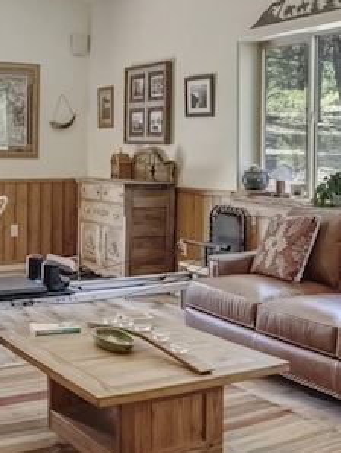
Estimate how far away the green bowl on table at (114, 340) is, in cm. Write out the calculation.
Edge pixels: (93, 336), (134, 344)
True span ≈ 17.0 cm
Apparent span = √((134 - 93)² + (344 - 336)²) = 42 px
Focal length ≈ 750 px
Depth = focal length · true span / apparent span = 750 · 17.0 / 42 = 303.6 cm
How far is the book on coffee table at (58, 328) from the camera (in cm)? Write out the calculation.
Edge pixels: (29, 329), (81, 329)
True span ≈ 22.8 cm
Apparent span = 81 - 29 = 52 px
Depth = focal length · true span / apparent span = 750 · 22.8 / 52 = 328.8 cm
